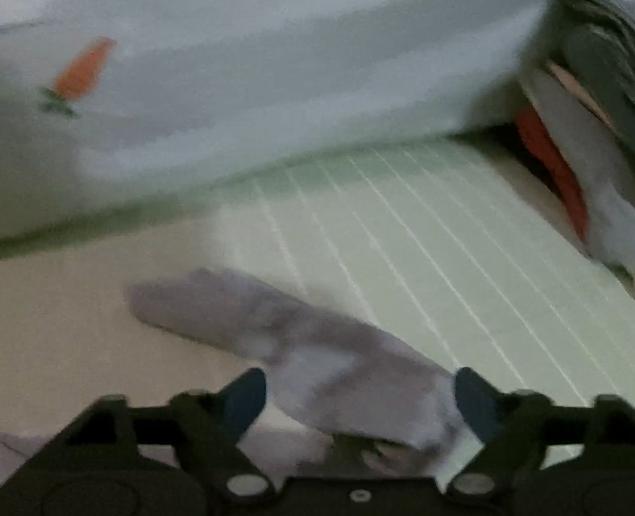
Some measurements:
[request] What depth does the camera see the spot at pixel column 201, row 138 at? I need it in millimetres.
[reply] About 332 mm.
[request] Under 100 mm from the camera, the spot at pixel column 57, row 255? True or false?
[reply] false
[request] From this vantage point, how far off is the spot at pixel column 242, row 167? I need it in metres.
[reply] The depth is 0.376 m.
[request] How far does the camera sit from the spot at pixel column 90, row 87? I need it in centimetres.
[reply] Depth: 24.4 cm.
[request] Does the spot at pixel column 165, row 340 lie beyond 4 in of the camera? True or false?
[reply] true
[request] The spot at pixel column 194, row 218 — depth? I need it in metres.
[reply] It's 0.324 m away.
